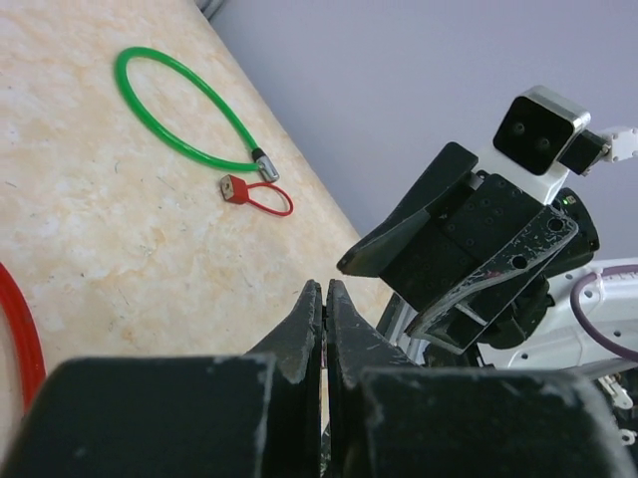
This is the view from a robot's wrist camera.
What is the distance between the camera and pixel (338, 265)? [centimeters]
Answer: ~19.5 centimeters
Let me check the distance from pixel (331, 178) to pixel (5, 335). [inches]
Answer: ~24.8 inches
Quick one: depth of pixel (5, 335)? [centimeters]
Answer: ~25.6 centimeters
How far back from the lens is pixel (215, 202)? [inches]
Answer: ~19.4 inches
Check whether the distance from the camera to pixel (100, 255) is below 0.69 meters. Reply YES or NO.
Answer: YES
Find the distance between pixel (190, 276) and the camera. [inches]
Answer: ~15.8 inches
